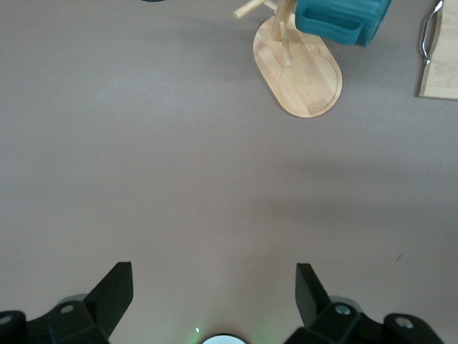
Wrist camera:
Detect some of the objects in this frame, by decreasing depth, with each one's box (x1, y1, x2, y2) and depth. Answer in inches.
1. wooden mug rack: [234, 0, 342, 118]; 22.4 in
2. teal mug: [296, 0, 391, 47]; 12.9 in

